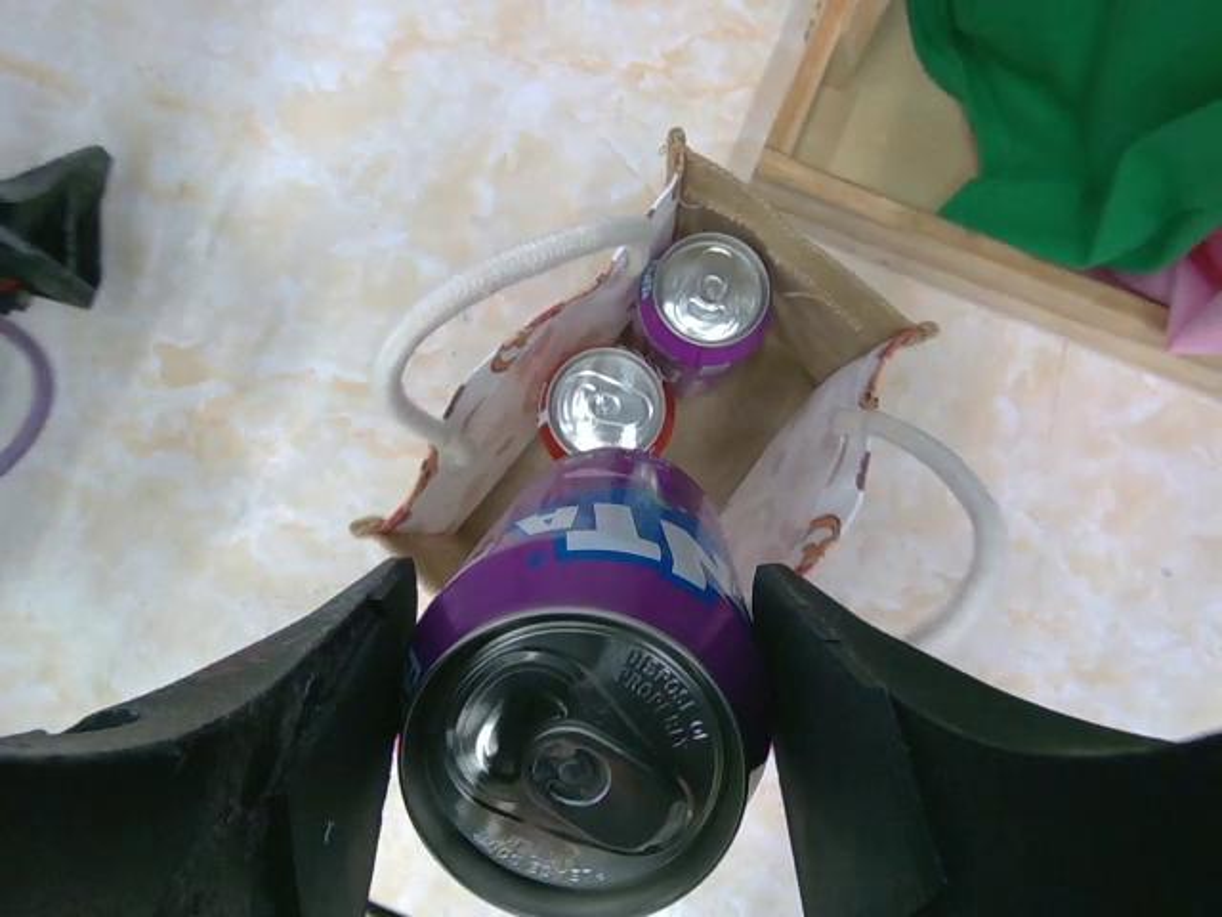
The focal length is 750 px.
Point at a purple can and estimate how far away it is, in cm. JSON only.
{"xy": [581, 705], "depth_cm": 11.1}
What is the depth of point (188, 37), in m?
0.470
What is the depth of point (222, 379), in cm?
45.3
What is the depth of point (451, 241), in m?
0.462
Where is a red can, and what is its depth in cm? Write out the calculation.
Pixel: (606, 405)
Edges: (542, 405), (668, 397)
Apparent size = √((668 - 542)² + (405 - 397)²) = 126 px
Real size ≈ 5.7 cm
Distance = focal length · real size / apparent size = 750 · 5.7 / 126 = 33.9 cm
